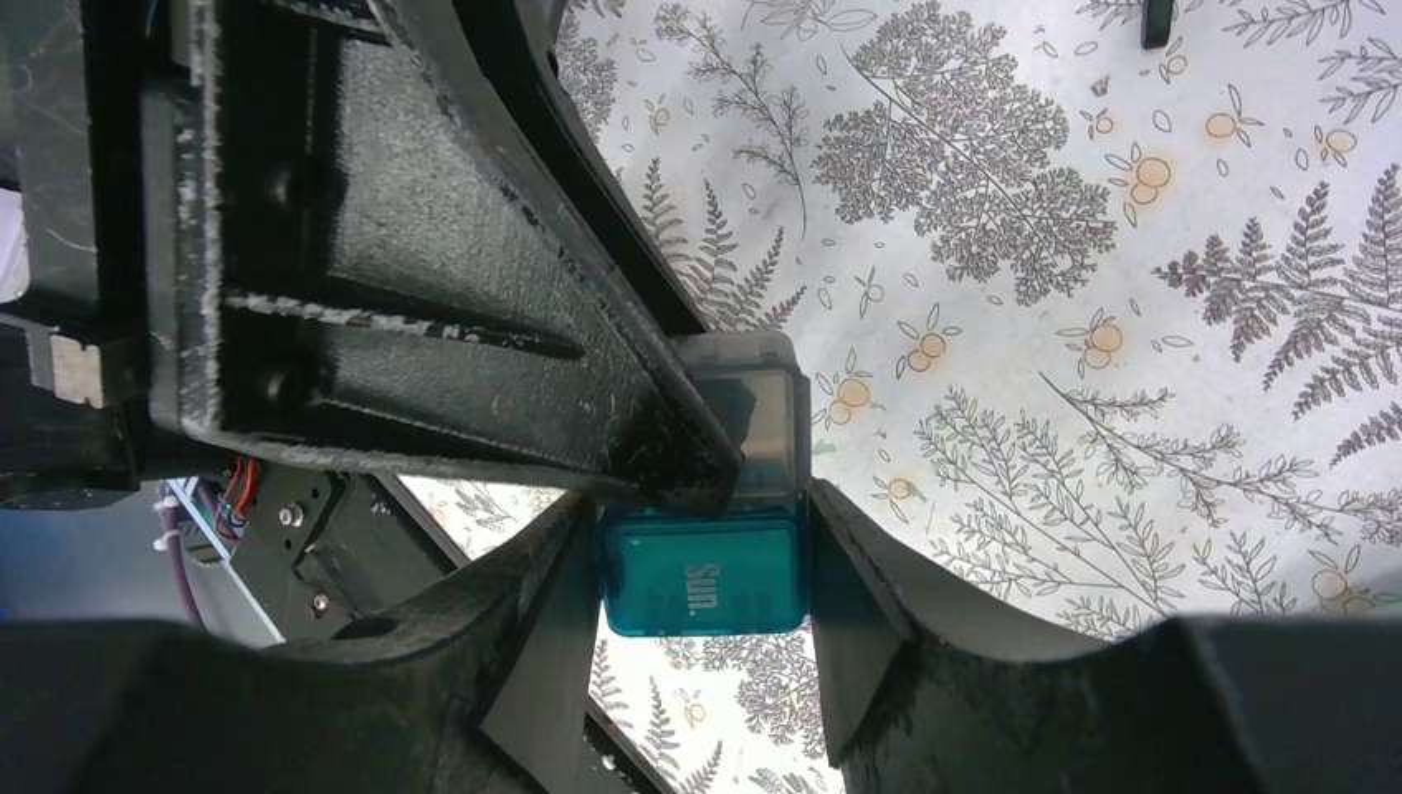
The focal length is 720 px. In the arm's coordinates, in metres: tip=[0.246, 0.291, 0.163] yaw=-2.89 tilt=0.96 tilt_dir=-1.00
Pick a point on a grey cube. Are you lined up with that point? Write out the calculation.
Grey cube: pixel (774, 406)
Going straight down, the gripper lands at: (703, 492)
Gap right in the image ≈ 0.024 m
Gap up in the image ≈ 0.018 m
Image right, in the arm's axes = (cos(yaw), sin(yaw)) = (cos(-2.89), sin(-2.89)) = (-0.969, -0.249)
Image up, in the arm's axes = (-sin(yaw), cos(yaw)) = (0.249, -0.969)
Move = gap right × image right + gap up × image up = 0.024 × (-0.969, -0.249) + 0.018 × (0.249, -0.969) = (-0.019, -0.023) m
New position = tip + move = (0.246, 0.291) + (-0.019, -0.023) = (0.227, 0.268) m
Length of the move = √((-0.019)² + (-0.023)²) = 0.030 m
Lined up (within 0.02 m)? 0.030 ≥ 0.02, so no
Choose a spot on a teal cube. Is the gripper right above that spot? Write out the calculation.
Teal cube: pixel (701, 579)
Going straight down, the gripper lands at: (703, 492)
Gap right in the image ≈ 0.010 m
Gap up in the image ≈ -0.013 m
Image right, in the arm's axes = (cos(yaw), sin(yaw)) = (cos(-2.89), sin(-2.89)) = (-0.969, -0.249)
Image up, in the arm's axes = (-sin(yaw), cos(yaw)) = (0.249, -0.969)
Move = gap right × image right + gap up × image up = 0.010 × (-0.969, -0.249) + (-0.013) × (0.249, -0.969) = (-0.013, 0.010) m
New position = tip + move = (0.246, 0.291) + (-0.013, 0.010) = (0.233, 0.301) m
Length of the move = √((-0.013)² + 0.010²) = 0.016 m
Lined up (within 0.02 m)? 0.016 < 0.02, so yes
